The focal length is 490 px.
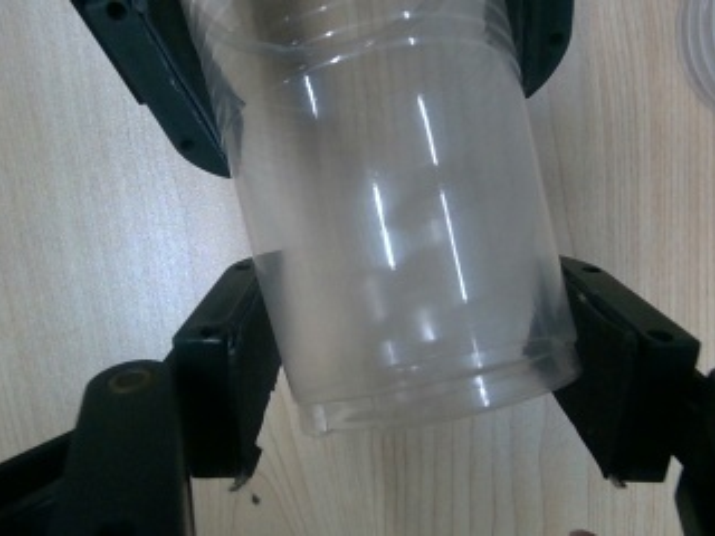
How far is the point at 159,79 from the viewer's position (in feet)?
0.291

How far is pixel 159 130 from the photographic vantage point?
158mm

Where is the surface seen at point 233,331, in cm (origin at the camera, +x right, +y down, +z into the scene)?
(-1.9, 1.0, 7.3)

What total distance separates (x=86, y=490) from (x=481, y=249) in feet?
0.194

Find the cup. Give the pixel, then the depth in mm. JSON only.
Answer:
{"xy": [403, 224], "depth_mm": 73}

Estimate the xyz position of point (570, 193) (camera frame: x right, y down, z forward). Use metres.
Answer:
(0.076, -0.027, 0.173)

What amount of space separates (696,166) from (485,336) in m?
0.153

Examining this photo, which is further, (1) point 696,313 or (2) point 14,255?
(1) point 696,313

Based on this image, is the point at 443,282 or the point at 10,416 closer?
the point at 443,282

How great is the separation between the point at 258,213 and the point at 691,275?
0.577ft

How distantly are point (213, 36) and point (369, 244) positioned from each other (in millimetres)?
43

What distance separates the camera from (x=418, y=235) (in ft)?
0.240

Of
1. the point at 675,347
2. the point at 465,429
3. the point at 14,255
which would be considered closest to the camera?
the point at 675,347

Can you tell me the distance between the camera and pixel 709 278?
0.598ft

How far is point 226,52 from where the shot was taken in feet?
0.251

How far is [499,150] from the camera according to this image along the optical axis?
76 mm

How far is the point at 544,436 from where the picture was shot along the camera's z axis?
18.8 cm

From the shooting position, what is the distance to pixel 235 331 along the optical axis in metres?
0.073
